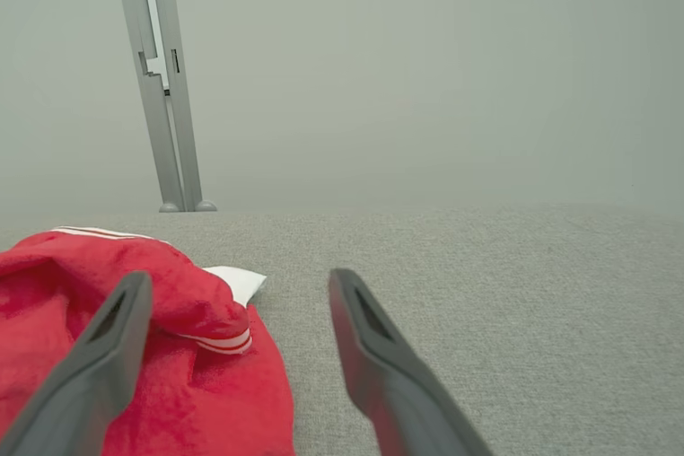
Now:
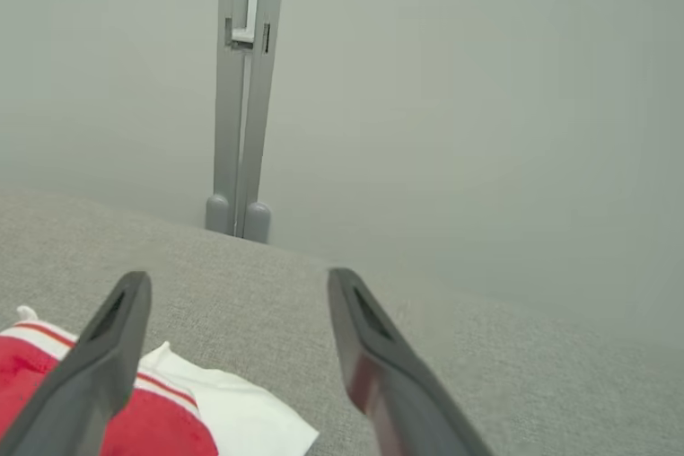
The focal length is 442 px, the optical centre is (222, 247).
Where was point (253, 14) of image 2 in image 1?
[160, 44]
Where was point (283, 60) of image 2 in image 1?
[195, 75]
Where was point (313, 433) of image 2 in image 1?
[262, 276]
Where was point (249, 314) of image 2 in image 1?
[206, 242]
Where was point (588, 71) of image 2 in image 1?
[422, 30]
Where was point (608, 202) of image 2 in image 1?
[472, 126]
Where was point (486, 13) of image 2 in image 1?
[335, 5]
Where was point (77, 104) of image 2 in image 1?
[27, 154]
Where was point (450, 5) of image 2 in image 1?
[308, 5]
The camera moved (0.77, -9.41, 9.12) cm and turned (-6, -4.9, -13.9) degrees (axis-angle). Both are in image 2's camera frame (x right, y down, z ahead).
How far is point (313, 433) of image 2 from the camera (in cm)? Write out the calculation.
Match in image 1: (262, 276)
Lens distortion: small
Without the rotation = (262, 276) rotated by (6, 4.9, 13.9) degrees = (297, 244)
Parallax in y = 244 - 433 = -189 px
Pixels from centre = 244 - 247 = -3 px
Depth = (focal length * move down - pixels from centre * move ahead) / parallax = (442 * (-9.41) - (-3) * 9.12) / (-189) = (-4159.22 - (-27.36)) / (-189) = -4131.86 / (-189) = 21.9 cm
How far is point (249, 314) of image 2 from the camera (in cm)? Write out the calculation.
Match in image 1: (206, 242)
Lens distortion: small
Without the rotation = (206, 242) rotated by (6, 4.9, 13.9) degrees = (251, 197)
Parallax in y = 197 - 314 = -117 px
Pixels from centre = 197 - 247 = -50 px
Depth = (focal length * move down - pixels from centre * move ahead) / parallax = (442 * (-9.41) - (-50) * 9.12) / (-117) = (-4159.22 - (-456)) / (-117) = -3703.22 / (-117) = 31.7 cm
